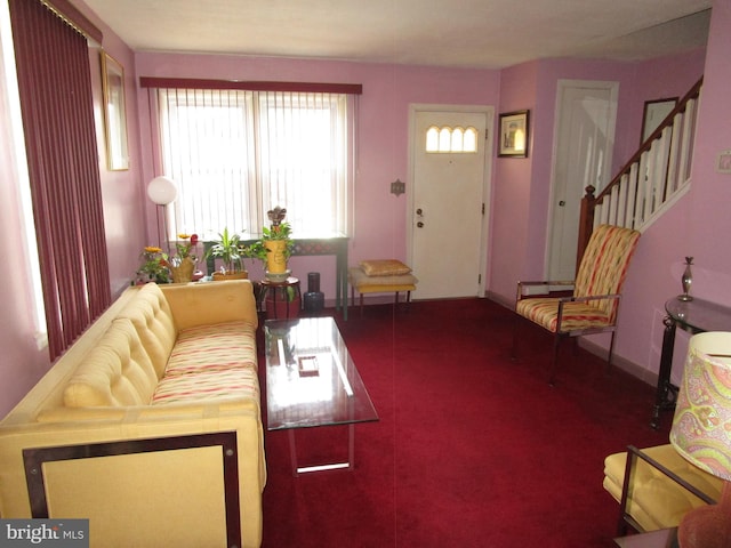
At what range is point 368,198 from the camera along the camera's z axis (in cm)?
582

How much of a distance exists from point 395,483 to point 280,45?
12.4 feet

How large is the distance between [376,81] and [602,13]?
249cm

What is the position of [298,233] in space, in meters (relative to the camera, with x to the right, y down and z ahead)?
(-0.69, -0.42, 5.56)

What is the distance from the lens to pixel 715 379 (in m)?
1.31

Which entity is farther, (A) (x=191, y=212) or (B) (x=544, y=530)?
(A) (x=191, y=212)

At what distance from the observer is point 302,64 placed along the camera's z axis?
538 cm

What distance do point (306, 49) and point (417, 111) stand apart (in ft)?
4.68

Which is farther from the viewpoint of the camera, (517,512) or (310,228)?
(310,228)

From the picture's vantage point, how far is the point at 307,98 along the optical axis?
17.9 ft

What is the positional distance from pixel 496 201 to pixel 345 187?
175cm

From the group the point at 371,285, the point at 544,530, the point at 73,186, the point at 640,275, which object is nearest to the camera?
the point at 544,530

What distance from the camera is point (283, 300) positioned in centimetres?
469

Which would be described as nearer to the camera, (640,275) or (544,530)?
(544,530)

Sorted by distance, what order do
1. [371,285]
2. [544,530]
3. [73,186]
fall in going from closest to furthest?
[544,530] < [73,186] < [371,285]

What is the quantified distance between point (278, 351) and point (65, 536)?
173cm

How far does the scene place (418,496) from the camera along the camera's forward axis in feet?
8.69

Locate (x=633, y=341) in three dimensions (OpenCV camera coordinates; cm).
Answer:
(205, 52, 413)

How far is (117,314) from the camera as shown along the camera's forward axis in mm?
3053

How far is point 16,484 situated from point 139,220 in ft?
11.8

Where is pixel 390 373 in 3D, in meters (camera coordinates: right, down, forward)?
(0.19, 0.76, 4.12)

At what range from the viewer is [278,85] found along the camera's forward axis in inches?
208

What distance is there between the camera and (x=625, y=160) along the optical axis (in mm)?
5922
